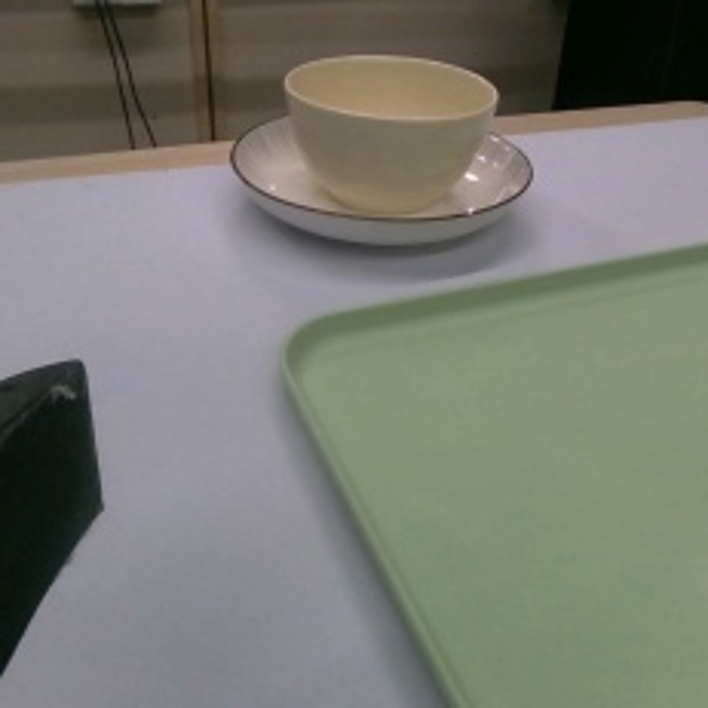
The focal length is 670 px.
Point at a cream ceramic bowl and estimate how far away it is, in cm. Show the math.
Location: (412, 124)
Edge pixels: (295, 134), (485, 134)
Span in the image = 485 - 295 = 190 px
Actual span ≈ 10.3 cm
Distance = focal length · actual span / span in the image = 670 · 10.3 / 190 = 36.3 cm
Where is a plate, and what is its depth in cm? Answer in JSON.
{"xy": [326, 225], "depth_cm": 34.6}
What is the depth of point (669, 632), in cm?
19.3
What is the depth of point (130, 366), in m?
0.28
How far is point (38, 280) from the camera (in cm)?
33.4
